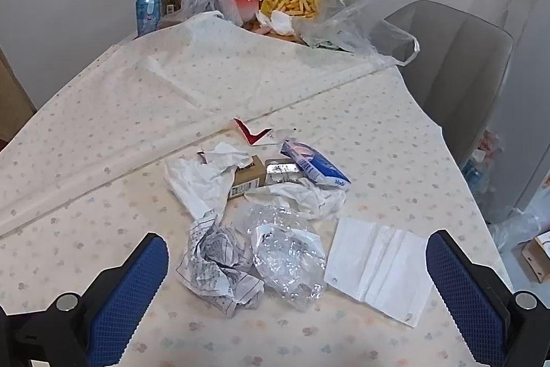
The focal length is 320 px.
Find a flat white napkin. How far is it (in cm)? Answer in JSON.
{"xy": [379, 272], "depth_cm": 26.1}
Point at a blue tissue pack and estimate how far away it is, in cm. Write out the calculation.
Position in the image: (313, 166)
Edge pixels: (286, 140), (340, 188)
Span in the image = √((340 - 286)² + (188 - 140)²) = 72 px
Actual span ≈ 8.0 cm
Depth = focal length × actual span / span in the image = 320 × 8.0 / 72 = 35.6 cm
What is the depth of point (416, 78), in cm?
92.7
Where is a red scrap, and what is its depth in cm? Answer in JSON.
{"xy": [253, 139], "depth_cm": 41.6}
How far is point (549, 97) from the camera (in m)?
0.91
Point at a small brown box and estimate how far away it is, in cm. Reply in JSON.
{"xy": [246, 176], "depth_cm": 32.0}
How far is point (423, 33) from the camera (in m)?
0.90
